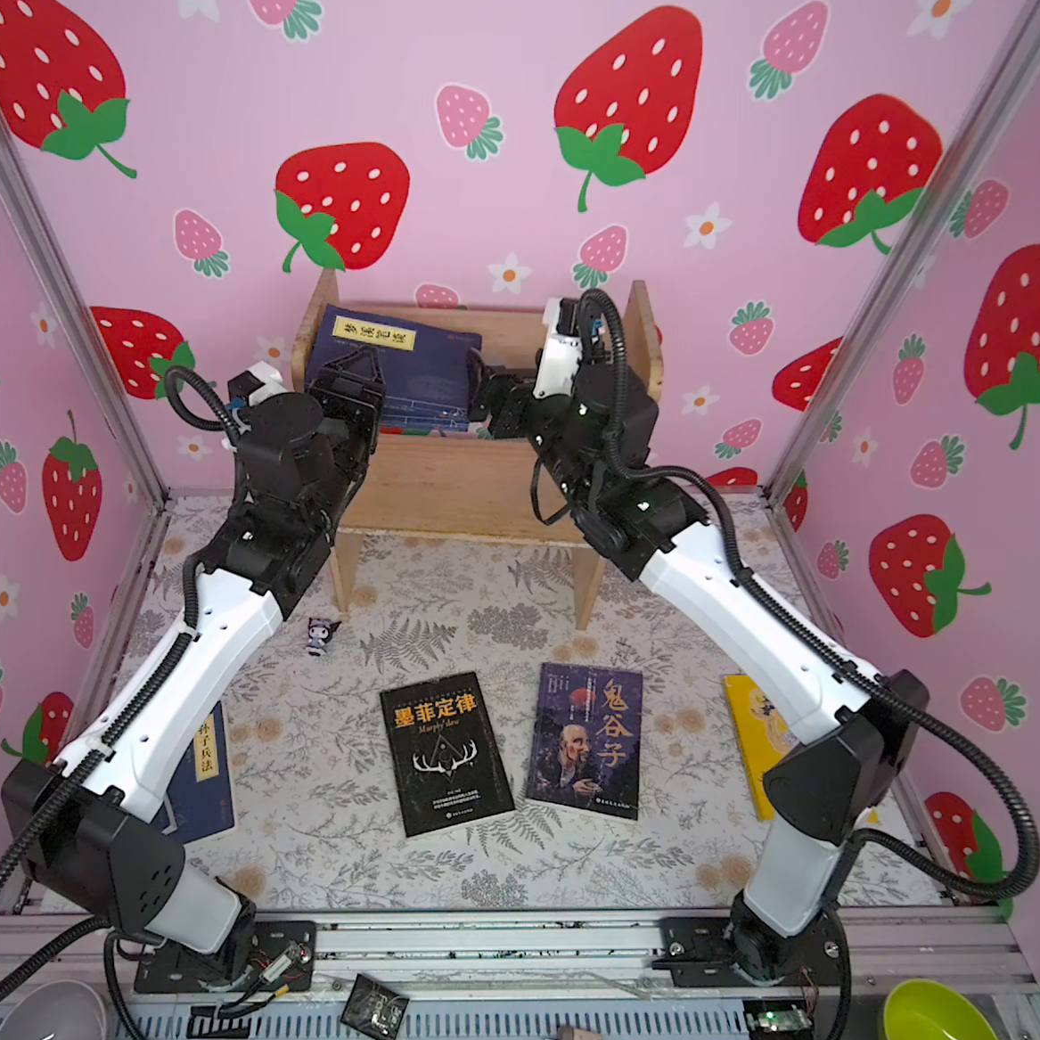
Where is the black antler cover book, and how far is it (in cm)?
(449, 771), 88.4 cm
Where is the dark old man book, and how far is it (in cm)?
(586, 741), 91.2 cm
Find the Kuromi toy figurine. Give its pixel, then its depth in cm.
(319, 631), 101.1 cm
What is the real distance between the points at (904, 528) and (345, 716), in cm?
85.6
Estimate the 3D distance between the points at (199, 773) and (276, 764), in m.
0.103
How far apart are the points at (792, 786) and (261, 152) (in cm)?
91.6
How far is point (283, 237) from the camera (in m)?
0.918
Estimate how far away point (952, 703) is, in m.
0.845
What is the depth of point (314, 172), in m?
0.852
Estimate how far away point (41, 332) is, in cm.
92.4
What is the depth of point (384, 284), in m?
0.976
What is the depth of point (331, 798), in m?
0.878
